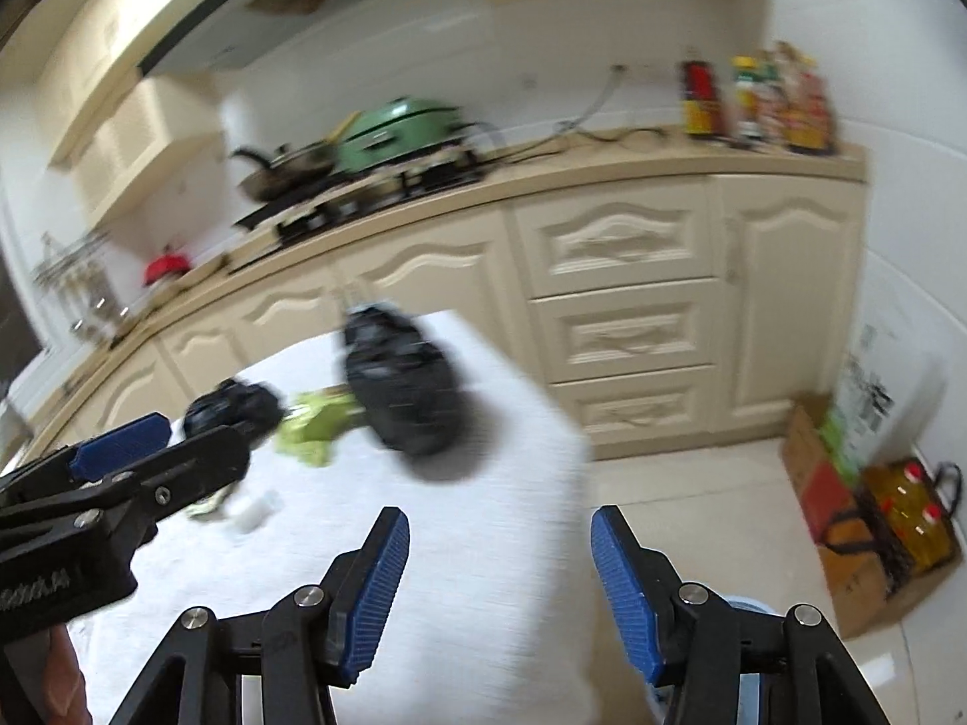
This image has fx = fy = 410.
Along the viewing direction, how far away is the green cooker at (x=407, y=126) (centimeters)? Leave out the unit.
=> 67.8
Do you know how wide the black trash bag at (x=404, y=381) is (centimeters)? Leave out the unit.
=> 5.6
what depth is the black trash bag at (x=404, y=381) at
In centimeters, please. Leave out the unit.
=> 21.3
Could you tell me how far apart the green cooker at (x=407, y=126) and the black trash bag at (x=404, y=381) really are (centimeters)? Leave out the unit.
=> 74.1
